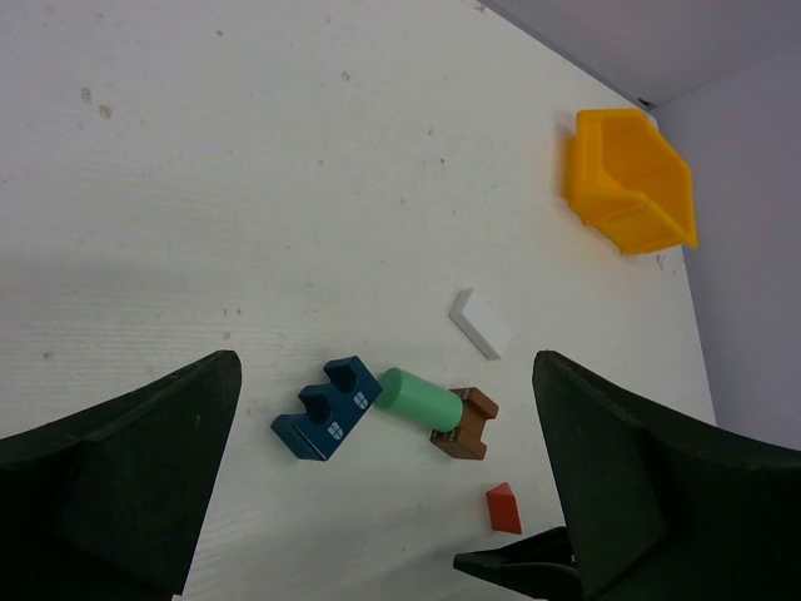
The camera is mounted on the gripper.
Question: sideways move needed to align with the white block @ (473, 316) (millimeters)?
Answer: right by 63

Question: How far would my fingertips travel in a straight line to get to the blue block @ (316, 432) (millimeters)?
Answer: 137

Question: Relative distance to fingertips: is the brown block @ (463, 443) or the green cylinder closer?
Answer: green cylinder

